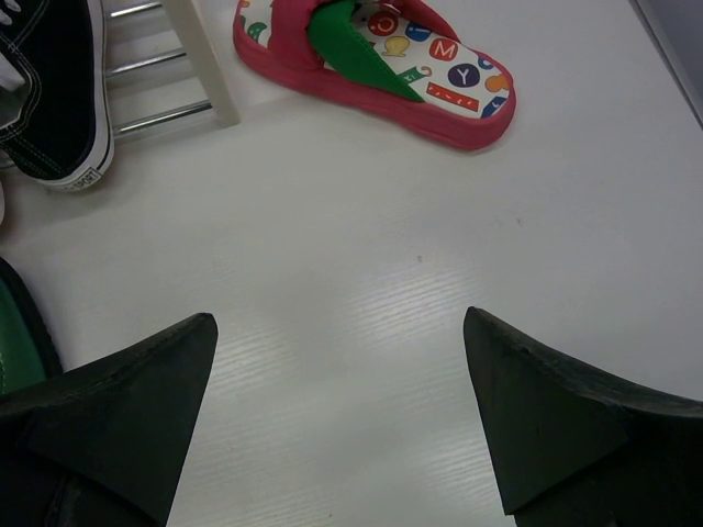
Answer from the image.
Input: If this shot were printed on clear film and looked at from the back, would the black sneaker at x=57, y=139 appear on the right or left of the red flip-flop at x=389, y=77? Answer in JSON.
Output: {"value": "right"}
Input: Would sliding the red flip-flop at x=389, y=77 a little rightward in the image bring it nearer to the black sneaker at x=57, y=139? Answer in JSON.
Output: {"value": "no"}
